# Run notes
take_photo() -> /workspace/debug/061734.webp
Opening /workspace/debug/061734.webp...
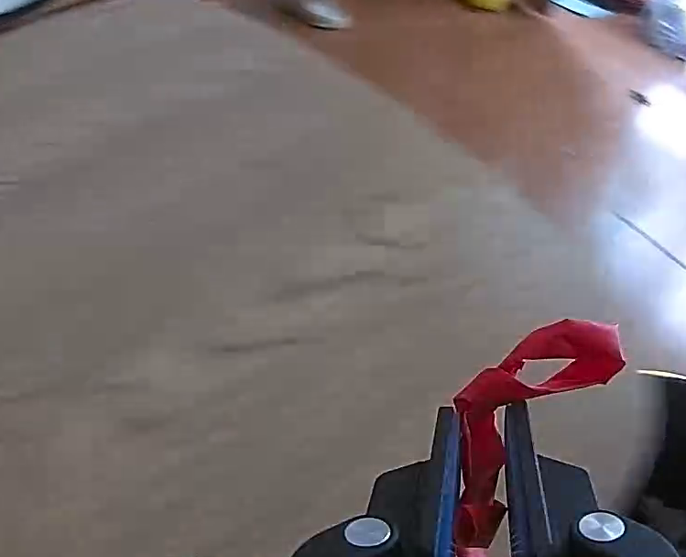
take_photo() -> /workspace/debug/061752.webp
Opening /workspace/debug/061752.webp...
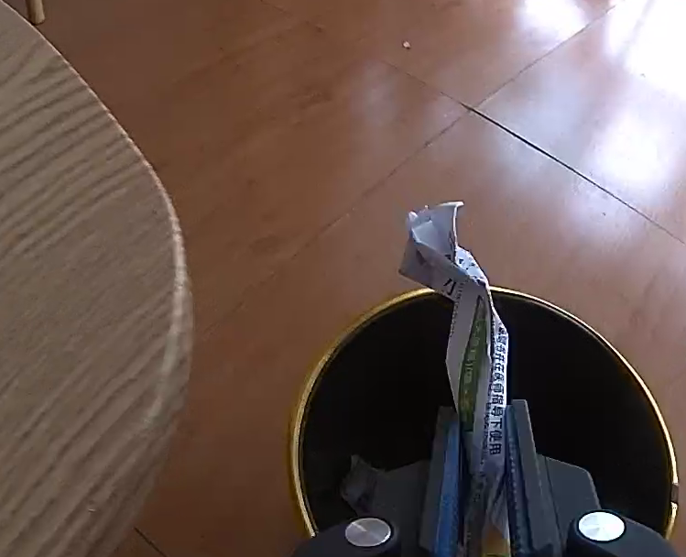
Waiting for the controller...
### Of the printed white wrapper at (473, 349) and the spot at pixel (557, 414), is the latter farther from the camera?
yes

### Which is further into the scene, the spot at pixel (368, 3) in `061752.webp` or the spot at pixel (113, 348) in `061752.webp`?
the spot at pixel (368, 3) in `061752.webp`

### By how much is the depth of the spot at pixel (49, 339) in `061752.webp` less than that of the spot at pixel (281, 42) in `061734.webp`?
24.8 cm

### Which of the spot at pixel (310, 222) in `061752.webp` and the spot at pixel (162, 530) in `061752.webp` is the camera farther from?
the spot at pixel (310, 222) in `061752.webp`

